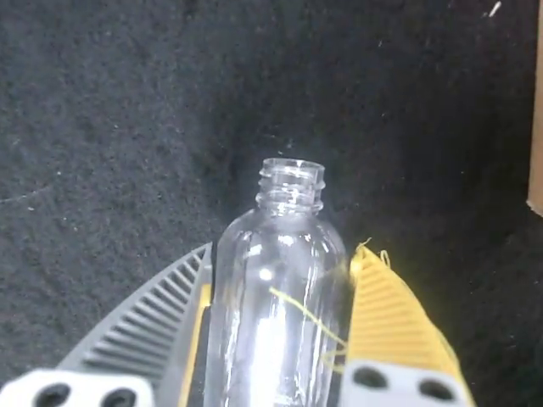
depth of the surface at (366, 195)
143 mm
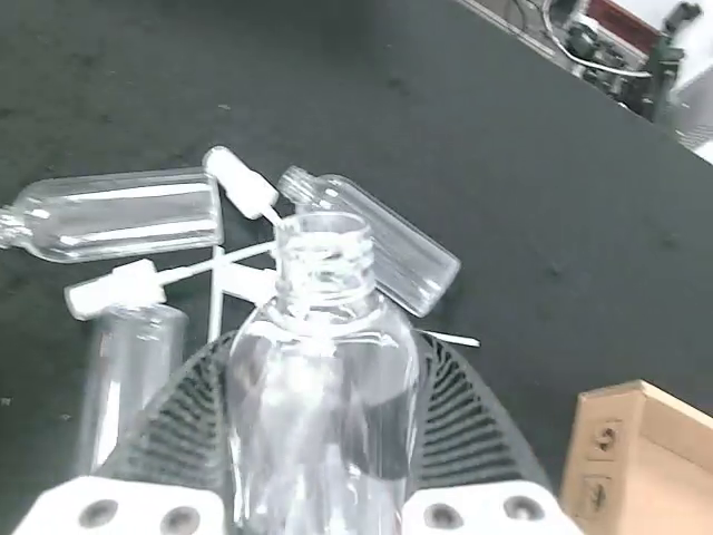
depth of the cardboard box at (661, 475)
299 mm
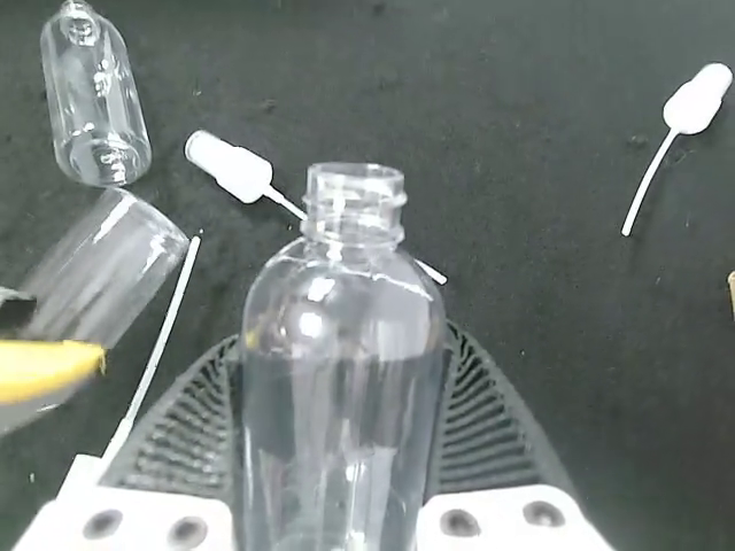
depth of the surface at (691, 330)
227 mm
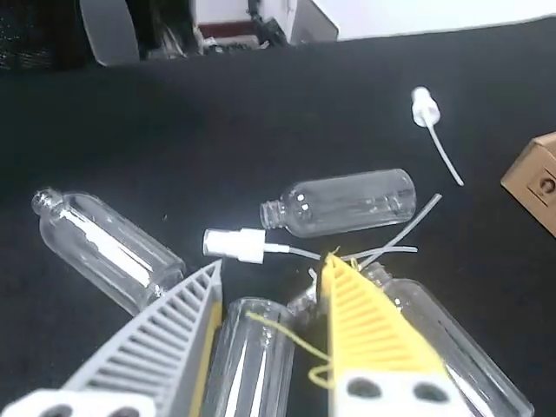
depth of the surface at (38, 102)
364 mm
